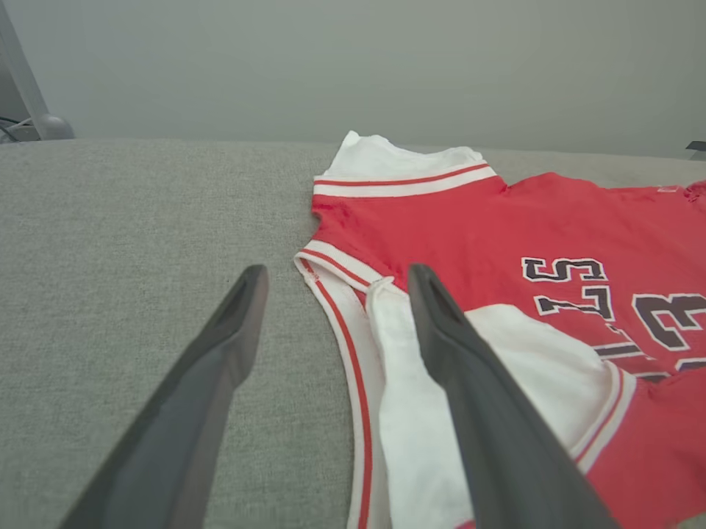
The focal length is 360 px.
the spot at pixel (454, 242) distance from viewpoint: 26 cm
closest between the spot at pixel (54, 361) and the spot at pixel (6, 509): the spot at pixel (6, 509)
proximity winner the white sleeve near (536, 367) vs the spot at pixel (172, 111): the white sleeve near (536, 367)
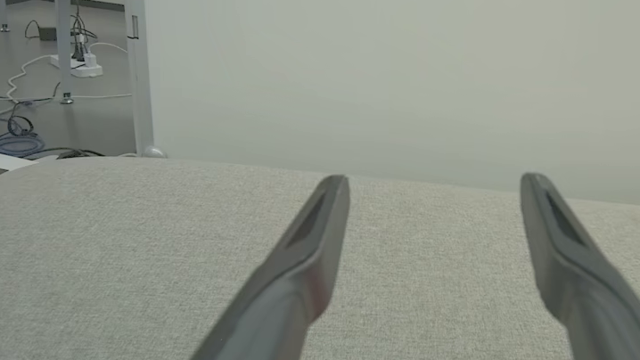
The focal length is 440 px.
the spot at pixel (151, 184) distance from viewpoint: 46 cm
closest between the spot at pixel (0, 21) and the spot at pixel (589, 36): the spot at pixel (589, 36)
proximity winner the spot at pixel (268, 132) vs the spot at pixel (21, 172): the spot at pixel (21, 172)
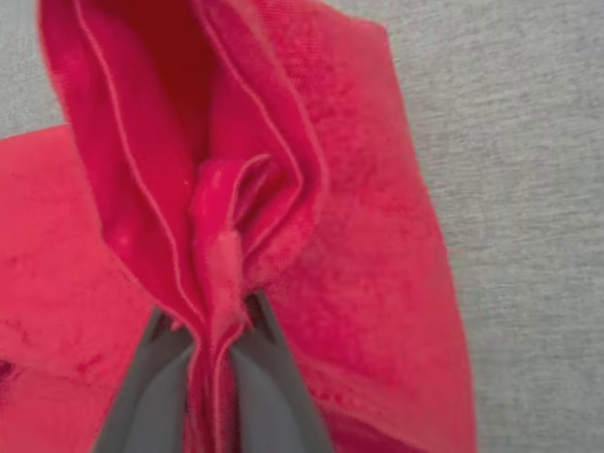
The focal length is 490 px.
the spot at pixel (121, 55) distance from viewpoint: 9 cm
closest between the spot at pixel (196, 281) and the spot at pixel (601, 452): the spot at pixel (196, 281)
proximity winner the spot at pixel (57, 414) vs the spot at pixel (401, 152): the spot at pixel (401, 152)
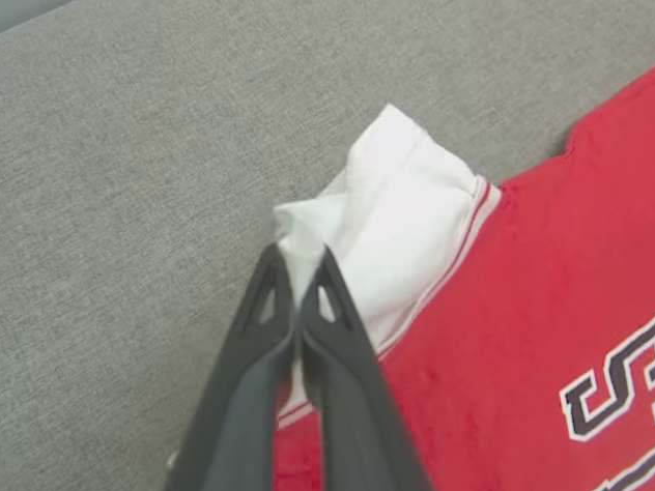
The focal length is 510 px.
the spot at pixel (508, 153) distance from viewpoint: 25 cm
closest between the spot at pixel (25, 76) and the spot at pixel (84, 403): the spot at pixel (84, 403)
